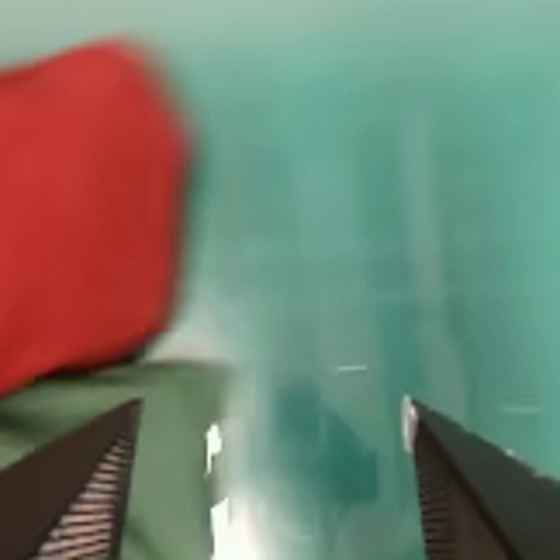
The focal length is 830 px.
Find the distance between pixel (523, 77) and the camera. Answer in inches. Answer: 16.9
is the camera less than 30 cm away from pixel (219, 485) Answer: No
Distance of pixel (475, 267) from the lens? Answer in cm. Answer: 40.5
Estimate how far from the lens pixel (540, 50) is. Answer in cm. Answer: 43.3
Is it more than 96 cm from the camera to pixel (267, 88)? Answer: No
